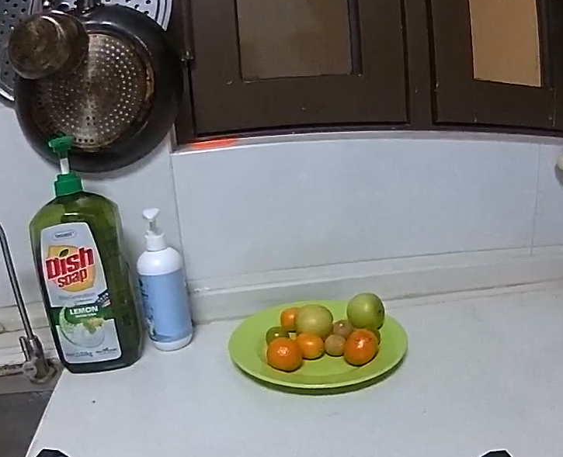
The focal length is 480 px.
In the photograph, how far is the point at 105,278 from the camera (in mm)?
534

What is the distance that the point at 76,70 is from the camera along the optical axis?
0.542 metres

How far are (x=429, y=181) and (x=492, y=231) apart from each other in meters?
0.150

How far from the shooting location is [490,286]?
0.748m

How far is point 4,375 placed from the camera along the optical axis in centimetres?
58.5

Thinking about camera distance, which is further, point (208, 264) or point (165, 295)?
point (208, 264)

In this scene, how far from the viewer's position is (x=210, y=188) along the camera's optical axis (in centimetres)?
65.7

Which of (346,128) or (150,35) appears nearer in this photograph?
(150,35)

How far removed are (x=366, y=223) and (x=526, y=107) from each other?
0.389 meters

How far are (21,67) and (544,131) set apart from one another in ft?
2.754

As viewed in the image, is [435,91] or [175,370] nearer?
[175,370]

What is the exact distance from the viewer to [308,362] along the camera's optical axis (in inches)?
21.66

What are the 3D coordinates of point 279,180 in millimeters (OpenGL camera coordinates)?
(-3, 68, -668)

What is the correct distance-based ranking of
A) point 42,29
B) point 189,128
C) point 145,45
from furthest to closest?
point 189,128, point 145,45, point 42,29

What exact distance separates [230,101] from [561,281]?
0.652 metres

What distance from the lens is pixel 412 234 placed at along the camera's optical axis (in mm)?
721

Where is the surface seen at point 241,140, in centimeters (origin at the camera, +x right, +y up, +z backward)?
(-5.8, 13.0, -68.9)

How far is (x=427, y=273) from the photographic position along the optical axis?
72.4 cm

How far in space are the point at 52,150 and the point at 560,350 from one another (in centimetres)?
71.7

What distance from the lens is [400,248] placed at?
0.723 metres

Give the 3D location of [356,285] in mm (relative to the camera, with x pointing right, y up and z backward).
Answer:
(113, -85, -712)

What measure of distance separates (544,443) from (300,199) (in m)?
0.451

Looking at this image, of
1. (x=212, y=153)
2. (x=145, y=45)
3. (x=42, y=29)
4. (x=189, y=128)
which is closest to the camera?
(x=42, y=29)
